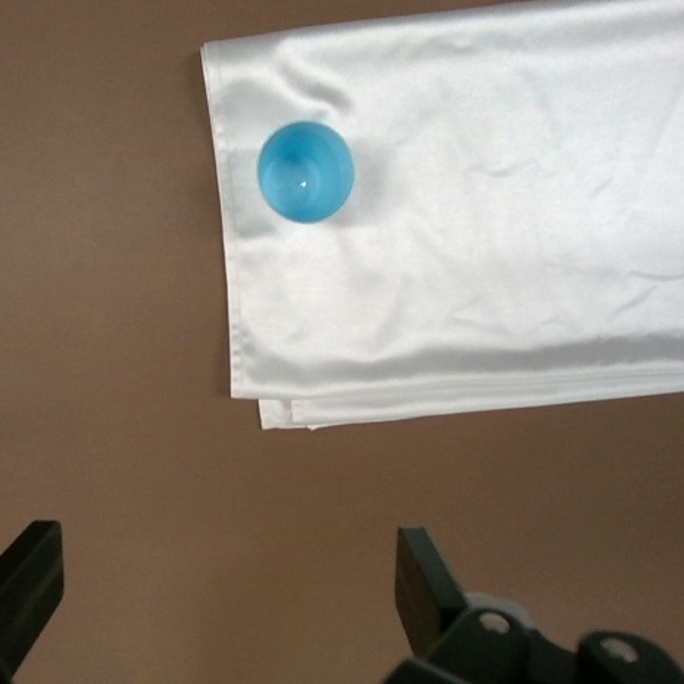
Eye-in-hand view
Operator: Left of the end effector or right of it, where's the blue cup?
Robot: right
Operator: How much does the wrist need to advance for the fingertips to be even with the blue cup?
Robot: 27.2 cm
